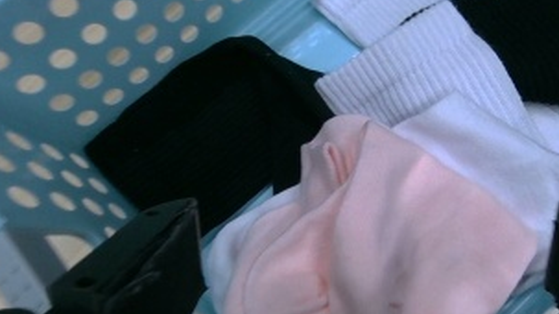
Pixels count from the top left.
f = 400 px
Left or right: which way does the pink cloth @ (382,263) travel to reach the black cloth @ (203,141) in this shot?
left
On screen, is the black cloth @ (203,141) positioned down or up compared with the pink cloth @ (382,263)?
up
Is the black cloth @ (203,141) too wide for gripper fingers that max out at 24 centimetres? True or false?
false
To reach the black cloth @ (203,141), does the blue basket @ (65,45) need to go left or right, judging by the image?
right
The blue basket @ (65,45) doesn't move. Which direction in the frame, up or down, does the black cloth @ (203,141) have to travel to reach it?
up
